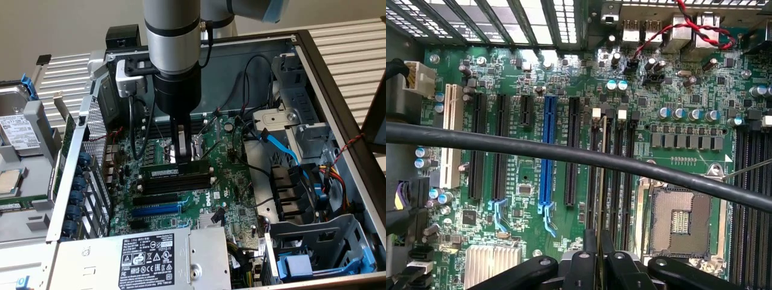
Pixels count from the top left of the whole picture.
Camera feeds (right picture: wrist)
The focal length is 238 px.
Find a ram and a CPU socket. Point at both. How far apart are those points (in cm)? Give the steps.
Ram: at (599, 180), depth ≈ 20.3 cm
CPU socket: at (679, 220), depth ≈ 20.2 cm
Gap across the image ≈ 7.8 cm
Depth gap = 20.3 − 20.2 = 0.1 cm
Distance = √(gap across the image² + depth gap²) = √(7.8² + 0.1²) = 7.8 cm
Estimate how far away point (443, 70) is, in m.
0.208
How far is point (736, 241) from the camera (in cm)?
19.8
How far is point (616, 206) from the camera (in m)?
0.202
